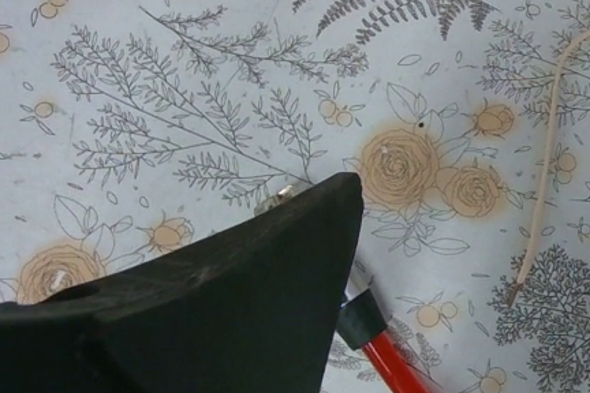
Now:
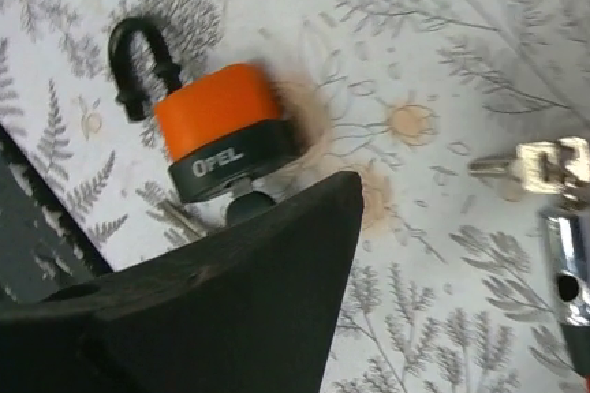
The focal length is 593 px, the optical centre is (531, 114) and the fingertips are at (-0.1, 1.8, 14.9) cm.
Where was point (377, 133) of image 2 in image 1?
[146, 253]
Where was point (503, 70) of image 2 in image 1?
[227, 167]
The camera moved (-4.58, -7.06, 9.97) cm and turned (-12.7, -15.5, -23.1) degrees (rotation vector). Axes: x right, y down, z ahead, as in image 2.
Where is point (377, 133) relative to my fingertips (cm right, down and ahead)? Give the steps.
In image 1: (146, 253)
Lens distortion: small
Without the rotation = (146, 253) rotated by (12.7, 15.5, 23.1) degrees = (346, 2)
Disparity in y = 2 - 133 = -131 px
Pixels from centre = 2 - 114 = -112 px
Depth = (focal length * move down - pixels from centre * move ahead) / disparity = (593 * (-7.06) - (-112) * 9.97) / (-131) = (-4186.58 - (-1116.64)) / (-131) = -3069.94 / (-131) = 23.4 cm
Right of the camera = (x - centre x) * depth / focal length = (377 - 531) * 23.4 / 593 = -6.1 cm
Down from the camera = (y - centre y) * depth / focal length = (133 - 114) * 23.4 / 593 = 0.7 cm
Offset = (right, down, depth) - fingertips = (-6.1, 0.7, 23.4) - (-0.1, 1.8, 14.9) = (-6.0, -1.1, 8.5) cm
Between the fingers? no
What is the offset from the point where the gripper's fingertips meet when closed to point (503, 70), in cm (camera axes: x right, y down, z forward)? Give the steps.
In image 1: (227, 167)
Lens distortion: small
Without the rotation = (227, 167) rotated by (12.7, 15.5, 23.1) degrees = (429, -46)
Disparity in y = -46 - 70 = -116 px
Pixels from centre = -46 - 114 = -160 px
Depth = (focal length * move down - pixels from centre * move ahead) / disparity = (593 * (-7.06) - (-160) * 9.97) / (-116) = (-4186.58 - (-1595.2)) / (-116) = -2591.38 / (-116) = 22.3 cm
Right of the camera = (x - centre x) * depth / focal length = (503 - 531) * 22.3 / 593 = -1.1 cm
Down from the camera = (y - centre y) * depth / focal length = (70 - 114) * 22.3 / 593 = -1.7 cm
Offset = (right, down, depth) - fingertips = (-1.1, -1.7, 22.3) - (-0.1, 1.8, 14.9) = (-1.0, -3.5, 7.4) cm
Between the fingers? no
